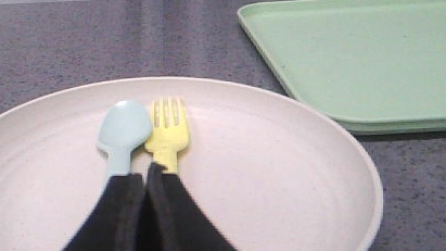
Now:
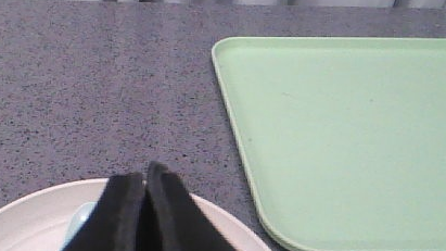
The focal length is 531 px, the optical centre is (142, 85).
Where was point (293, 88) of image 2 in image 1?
[323, 34]
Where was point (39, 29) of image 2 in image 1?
[69, 19]
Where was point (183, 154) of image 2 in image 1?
hidden
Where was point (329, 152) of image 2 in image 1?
[366, 70]
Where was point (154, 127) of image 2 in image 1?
[185, 67]
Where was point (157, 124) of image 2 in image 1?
[188, 65]
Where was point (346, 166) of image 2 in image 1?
[386, 77]
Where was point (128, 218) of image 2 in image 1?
on the gripper
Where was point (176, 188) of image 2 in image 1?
on the gripper
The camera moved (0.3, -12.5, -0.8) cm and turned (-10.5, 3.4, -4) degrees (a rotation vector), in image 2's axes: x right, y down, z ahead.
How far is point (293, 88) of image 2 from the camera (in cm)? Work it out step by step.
Match in image 1: (323, 34)
Lens distortion: small
Corrected for the turn = (323, 34) rotated by (10.5, -3.4, 4) degrees = (300, -53)
Shift in y = -53 - 88 = -141 px
Pixels from centre = -53 - 85 = -138 px
Depth = (focal length · move down - pixels from centre · move ahead) / shift = (531 · (-12.5) - (-138) · (-0.8)) / (-141) = (-6637.5 - 110.4) / (-141) = -6747.9 / (-141) = 47.9 cm
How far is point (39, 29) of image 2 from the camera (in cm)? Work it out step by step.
Match in image 1: (69, 19)
Lens distortion: small
Corrected for the turn = (69, 19) rotated by (10.5, -3.4, 4) degrees = (41, -91)
Shift in y = -91 - 29 = -120 px
Pixels from centre = -91 - 85 = -176 px
Depth = (focal length · move down - pixels from centre · move ahead) / shift = (531 · (-12.5) - (-176) · (-0.8)) / (-120) = (-6637.5 - 140.8) / (-120) = -6778.3 / (-120) = 56.5 cm
